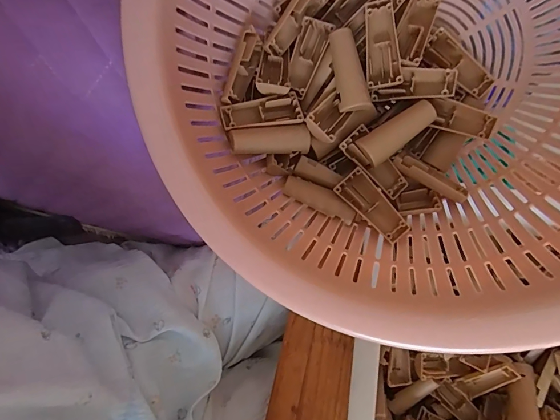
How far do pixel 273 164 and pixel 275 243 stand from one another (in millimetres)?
55

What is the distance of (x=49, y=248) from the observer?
0.471 metres

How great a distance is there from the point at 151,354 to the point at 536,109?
15.44 inches

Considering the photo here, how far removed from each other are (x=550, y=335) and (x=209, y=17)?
23.3 cm

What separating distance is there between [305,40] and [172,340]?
12.57 inches

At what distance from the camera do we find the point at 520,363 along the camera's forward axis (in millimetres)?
287

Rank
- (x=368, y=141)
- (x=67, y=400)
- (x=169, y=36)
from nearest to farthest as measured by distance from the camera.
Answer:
1. (x=169, y=36)
2. (x=368, y=141)
3. (x=67, y=400)

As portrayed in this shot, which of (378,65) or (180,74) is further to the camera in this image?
(378,65)

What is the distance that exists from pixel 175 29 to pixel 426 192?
17.9cm

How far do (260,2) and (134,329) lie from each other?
1.066 ft

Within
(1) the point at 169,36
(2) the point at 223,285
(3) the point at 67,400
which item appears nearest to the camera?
(1) the point at 169,36

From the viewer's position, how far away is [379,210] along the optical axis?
225 mm

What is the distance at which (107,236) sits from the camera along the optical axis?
0.510 meters

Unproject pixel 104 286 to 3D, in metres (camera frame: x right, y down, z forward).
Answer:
(-0.188, 0.082, 0.384)

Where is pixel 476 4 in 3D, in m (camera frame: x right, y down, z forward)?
(0.124, -0.129, 0.226)

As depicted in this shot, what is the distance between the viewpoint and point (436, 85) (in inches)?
8.81

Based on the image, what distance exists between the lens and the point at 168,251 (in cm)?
46.2

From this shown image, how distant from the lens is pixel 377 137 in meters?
0.219

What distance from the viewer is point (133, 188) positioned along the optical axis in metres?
0.301

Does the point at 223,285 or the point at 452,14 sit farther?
the point at 223,285

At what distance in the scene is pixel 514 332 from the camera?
152 mm

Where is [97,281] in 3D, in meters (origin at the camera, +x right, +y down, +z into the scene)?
(-0.196, 0.077, 0.386)
